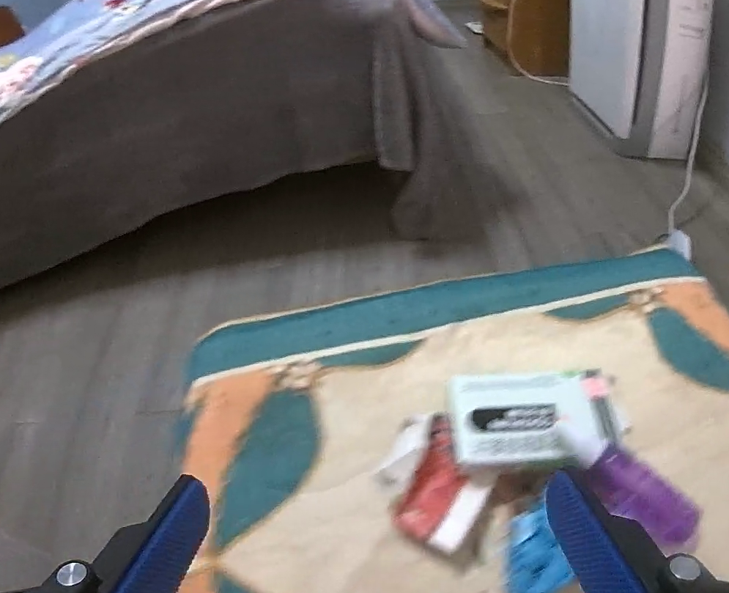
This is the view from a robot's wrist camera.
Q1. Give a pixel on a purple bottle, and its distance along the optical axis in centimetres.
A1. x=647, y=504, 22.3 centimeters

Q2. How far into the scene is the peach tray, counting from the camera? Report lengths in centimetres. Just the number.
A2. No peach tray in this image

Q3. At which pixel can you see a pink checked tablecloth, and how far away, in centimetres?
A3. Not in view

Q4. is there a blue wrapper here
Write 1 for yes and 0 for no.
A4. 1

